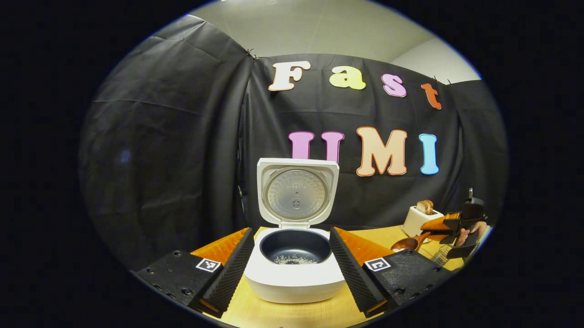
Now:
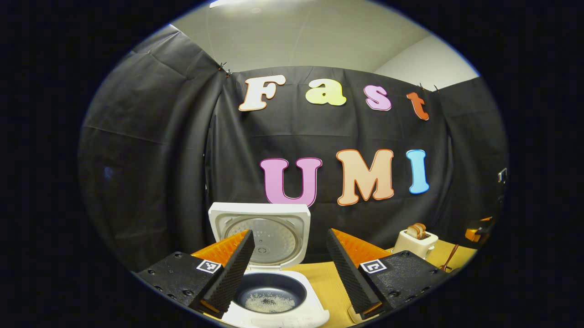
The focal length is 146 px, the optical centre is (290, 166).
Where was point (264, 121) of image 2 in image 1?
[292, 99]
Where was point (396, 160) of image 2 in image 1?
[409, 140]
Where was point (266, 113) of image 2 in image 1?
[294, 92]
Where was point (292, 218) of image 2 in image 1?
[325, 171]
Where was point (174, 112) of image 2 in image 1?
[212, 89]
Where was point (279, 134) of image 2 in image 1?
[307, 111]
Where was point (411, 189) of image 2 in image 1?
[422, 170]
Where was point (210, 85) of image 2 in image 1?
[240, 68]
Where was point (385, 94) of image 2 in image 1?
[401, 83]
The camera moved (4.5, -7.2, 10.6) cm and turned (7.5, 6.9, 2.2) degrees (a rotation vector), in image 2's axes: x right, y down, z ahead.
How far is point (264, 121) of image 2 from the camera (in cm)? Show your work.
Same point in image 1: (292, 99)
Lens distortion: too large to triangulate
Depth by eye: about 78.5 cm
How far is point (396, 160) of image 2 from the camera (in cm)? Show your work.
Same point in image 1: (409, 140)
Lens distortion: too large to triangulate
Depth by eye: about 69.1 cm
